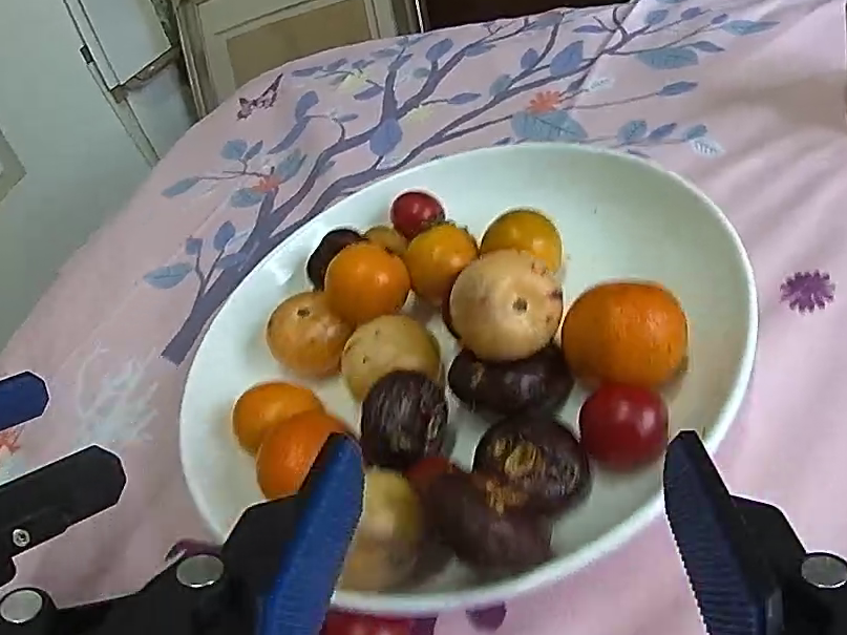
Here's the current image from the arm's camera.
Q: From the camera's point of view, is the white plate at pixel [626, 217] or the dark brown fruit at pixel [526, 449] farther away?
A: the white plate
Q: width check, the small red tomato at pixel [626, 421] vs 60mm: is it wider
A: nope
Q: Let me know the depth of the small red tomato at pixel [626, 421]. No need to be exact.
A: 211mm
